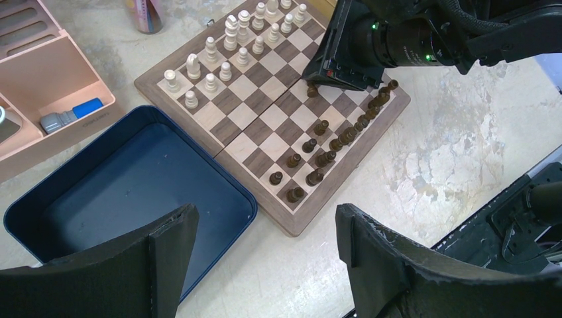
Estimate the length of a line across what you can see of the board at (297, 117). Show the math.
Physical size ≈ 28.4 cm
Opposite edges: (205, 30), (353, 169)
Size in the image = sqrt((353 - 205)^2 + (169 - 30)^2) = 203 px
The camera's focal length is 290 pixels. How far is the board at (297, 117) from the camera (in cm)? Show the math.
Depth = focal length * physical size / size in the image = 290 * 28.4 / 203 = 40.6 cm
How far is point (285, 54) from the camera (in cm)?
41.6
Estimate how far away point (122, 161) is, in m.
0.351
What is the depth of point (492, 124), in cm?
50.5
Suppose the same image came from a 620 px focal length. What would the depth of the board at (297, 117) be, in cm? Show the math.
Depth = focal length * physical size / size in the image = 620 * 28.4 / 203 = 86.7 cm
